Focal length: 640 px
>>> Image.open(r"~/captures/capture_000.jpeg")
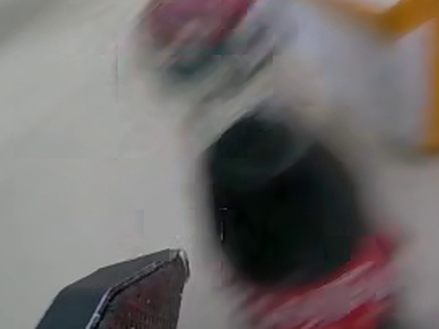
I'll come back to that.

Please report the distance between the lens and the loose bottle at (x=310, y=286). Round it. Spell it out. seventeen centimetres
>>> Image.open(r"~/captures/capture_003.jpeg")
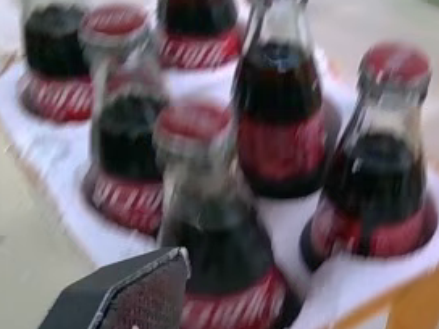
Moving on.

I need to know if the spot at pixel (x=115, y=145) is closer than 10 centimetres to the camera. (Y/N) N
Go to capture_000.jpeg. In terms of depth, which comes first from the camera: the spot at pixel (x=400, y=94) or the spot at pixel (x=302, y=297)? the spot at pixel (x=302, y=297)
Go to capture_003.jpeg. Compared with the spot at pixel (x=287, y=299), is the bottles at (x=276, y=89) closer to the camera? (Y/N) N
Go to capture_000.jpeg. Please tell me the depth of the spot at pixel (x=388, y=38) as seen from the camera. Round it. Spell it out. twenty-four centimetres
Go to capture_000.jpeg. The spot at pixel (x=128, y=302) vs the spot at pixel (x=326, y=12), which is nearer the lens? the spot at pixel (x=128, y=302)
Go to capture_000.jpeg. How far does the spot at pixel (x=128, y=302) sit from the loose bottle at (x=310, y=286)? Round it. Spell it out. nine centimetres
